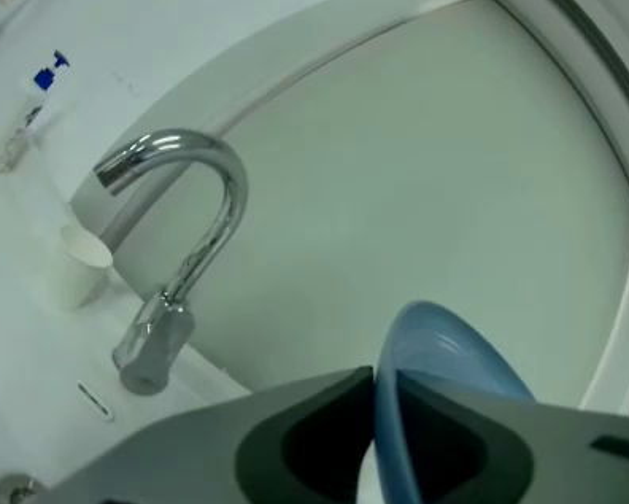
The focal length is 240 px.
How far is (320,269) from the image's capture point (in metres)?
0.47

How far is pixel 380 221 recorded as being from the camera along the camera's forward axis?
19.03 inches

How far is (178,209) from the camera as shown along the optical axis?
46.2 cm

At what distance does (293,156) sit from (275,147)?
42 millimetres

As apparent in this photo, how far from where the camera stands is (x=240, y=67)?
1.272 feet

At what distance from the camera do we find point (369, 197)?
1.593ft

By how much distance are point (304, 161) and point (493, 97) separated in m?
0.64

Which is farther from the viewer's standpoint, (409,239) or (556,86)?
(556,86)

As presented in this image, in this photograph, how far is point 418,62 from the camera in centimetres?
52.2

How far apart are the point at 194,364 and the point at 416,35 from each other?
37.13 inches

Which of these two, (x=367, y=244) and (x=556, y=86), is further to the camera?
(x=556, y=86)

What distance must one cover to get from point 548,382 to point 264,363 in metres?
0.87

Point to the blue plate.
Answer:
(447,360)

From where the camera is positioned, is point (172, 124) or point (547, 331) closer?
point (172, 124)

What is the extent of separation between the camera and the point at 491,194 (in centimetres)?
50.5

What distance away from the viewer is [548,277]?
1.643 feet

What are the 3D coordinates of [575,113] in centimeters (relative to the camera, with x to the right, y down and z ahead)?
(111.7, -65.6, 57.1)

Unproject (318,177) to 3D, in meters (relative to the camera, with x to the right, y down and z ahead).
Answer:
(0.005, -0.152, 0.483)
